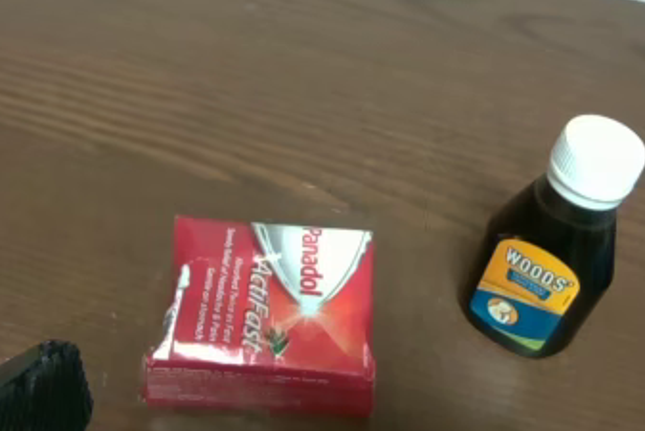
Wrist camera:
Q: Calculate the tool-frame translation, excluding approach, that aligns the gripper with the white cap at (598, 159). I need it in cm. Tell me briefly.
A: It's 8.0 centimeters right and 2.5 centimeters down.
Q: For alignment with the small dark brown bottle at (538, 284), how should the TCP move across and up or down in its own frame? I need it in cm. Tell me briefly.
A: The gripper should go 6.9 centimeters right and 8.4 centimeters down.
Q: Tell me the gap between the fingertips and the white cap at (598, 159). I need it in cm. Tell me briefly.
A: roughly 14.7 centimeters
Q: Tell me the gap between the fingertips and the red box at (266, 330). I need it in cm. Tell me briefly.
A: roughly 14.6 centimeters
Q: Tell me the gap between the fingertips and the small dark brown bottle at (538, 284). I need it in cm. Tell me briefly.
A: roughly 16.9 centimeters
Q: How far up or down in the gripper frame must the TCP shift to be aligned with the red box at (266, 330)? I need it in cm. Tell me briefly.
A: Move the gripper 9.0 centimeters down.
